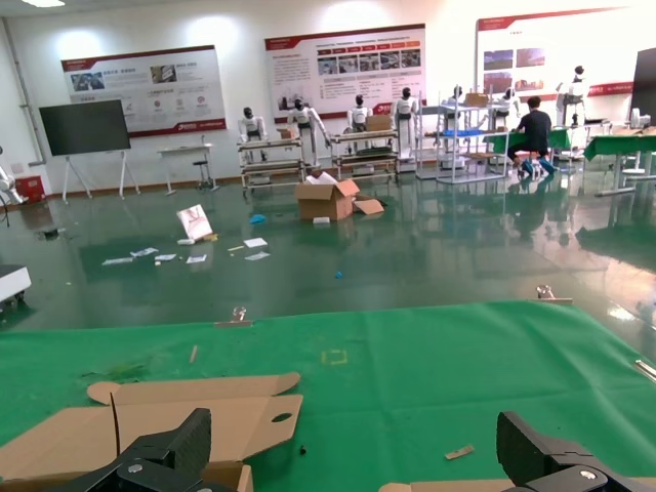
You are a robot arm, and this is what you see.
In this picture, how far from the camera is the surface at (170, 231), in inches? 182.6
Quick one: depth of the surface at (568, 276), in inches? 112.4
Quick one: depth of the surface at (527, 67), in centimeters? 629.1
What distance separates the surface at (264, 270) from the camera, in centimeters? 327.8
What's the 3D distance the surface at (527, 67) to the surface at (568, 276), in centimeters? 481.8
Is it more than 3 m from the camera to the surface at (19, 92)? yep
